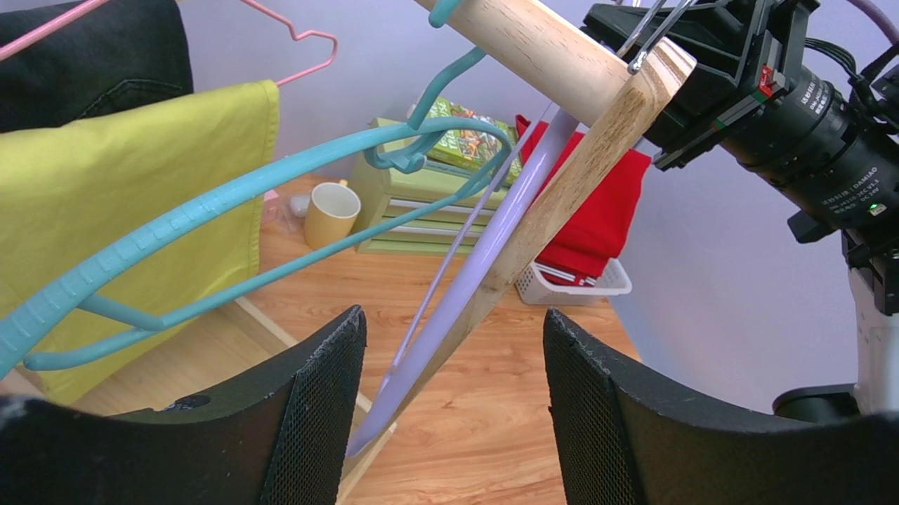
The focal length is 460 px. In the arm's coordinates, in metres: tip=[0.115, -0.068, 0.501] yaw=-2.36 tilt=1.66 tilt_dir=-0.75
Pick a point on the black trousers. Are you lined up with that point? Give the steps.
Black trousers: pixel (95, 52)
Going straight down, the gripper lands: below the image
Gap right in the image ~ -0.243 m
Gap up in the image ~ 0.254 m
Image right, in the arm's axes = (cos(yaw), sin(yaw)) = (cos(-2.36), sin(-2.36)) = (-0.710, -0.704)
Image up, in the arm's axes = (-sin(yaw), cos(yaw)) = (0.704, -0.710)
Move = gap right * image right + gap up * image up = -0.243 * (-0.710, -0.704) + 0.254 * (0.704, -0.710) = (0.351, -0.009) m
New position = tip + move = (0.115, -0.068) + (0.351, -0.009) = (0.466, -0.077) m
Distance to move = sqrt(0.351**2 + (-0.009)**2) = 0.351 m
Lined up (within 0.02 m)? 0.351 >= 0.02, so no
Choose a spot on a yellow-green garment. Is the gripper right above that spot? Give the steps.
Yellow-green garment: pixel (126, 189)
Going straight down, the gripper lands: below the image
Gap right in the image ~ -0.181 m
Gap up in the image ~ 0.167 m
Image right, in the arm's axes = (cos(yaw), sin(yaw)) = (cos(-2.36), sin(-2.36)) = (-0.710, -0.704)
Image up, in the arm's axes = (-sin(yaw), cos(yaw)) = (0.704, -0.710)
Move = gap right * image right + gap up * image up = -0.181 * (-0.710, -0.704) + 0.167 * (0.704, -0.710) = (0.246, 0.009) m
New position = tip + move = (0.115, -0.068) + (0.246, 0.009) = (0.361, -0.059) m
Distance to move = sqrt(0.246**2 + 0.009**2) = 0.246 m
Lined up (within 0.02 m)? 0.246 >= 0.02, so no
